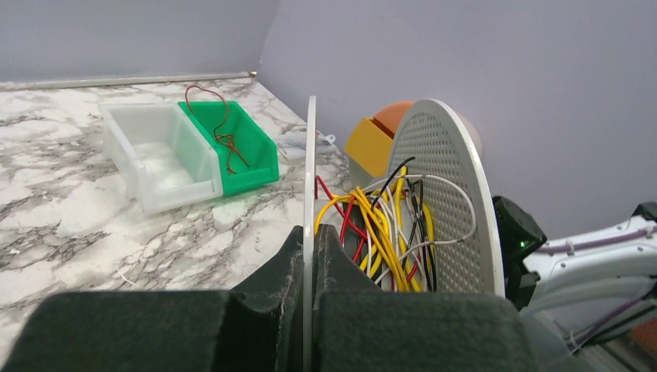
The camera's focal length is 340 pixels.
Pixel x=608, y=194 lies at roughly 24.5 in from the camera.
Depth comparison of pixel x=272, y=215 and pixel x=307, y=100: the farther is pixel x=307, y=100.
Pixel x=130, y=165 lies at roughly 17.8 in from the camera.
